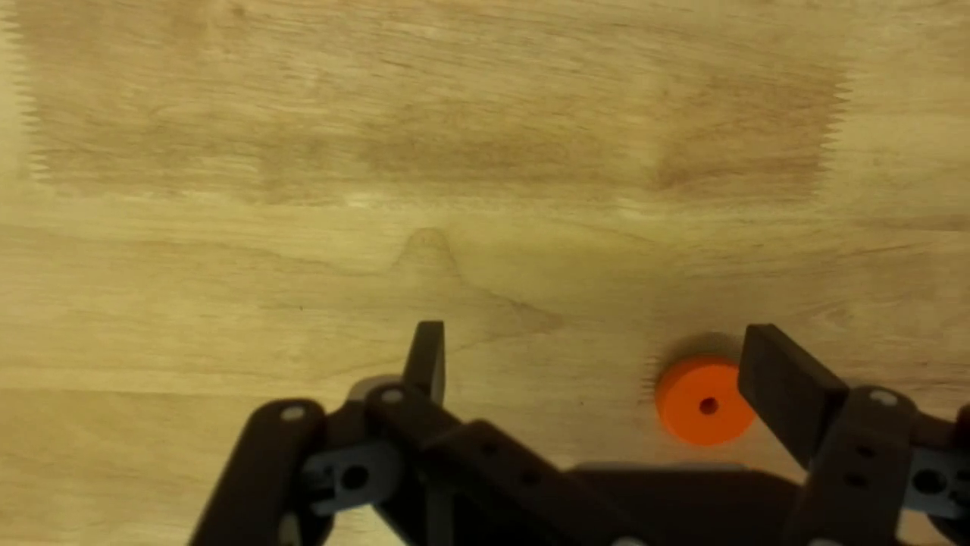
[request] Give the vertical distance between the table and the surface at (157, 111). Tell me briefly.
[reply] Its height is 0.0 cm.
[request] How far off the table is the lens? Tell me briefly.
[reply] It's 19.2 cm up.
